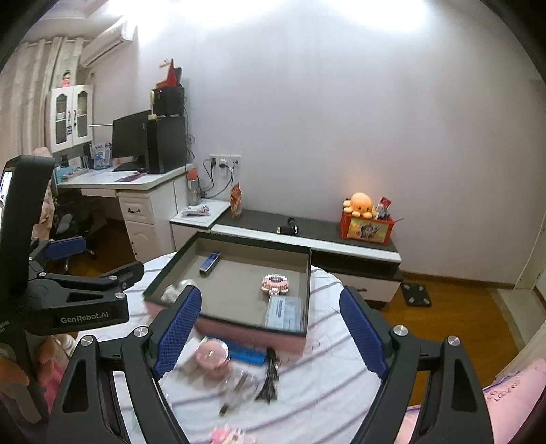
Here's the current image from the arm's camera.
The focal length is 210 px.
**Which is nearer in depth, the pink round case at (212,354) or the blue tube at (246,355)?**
The pink round case is nearer.

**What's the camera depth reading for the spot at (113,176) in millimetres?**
I'd say 1223 mm.

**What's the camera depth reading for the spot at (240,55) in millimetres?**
I'd estimate 1015 mm.

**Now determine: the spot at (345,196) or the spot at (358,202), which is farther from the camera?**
the spot at (345,196)

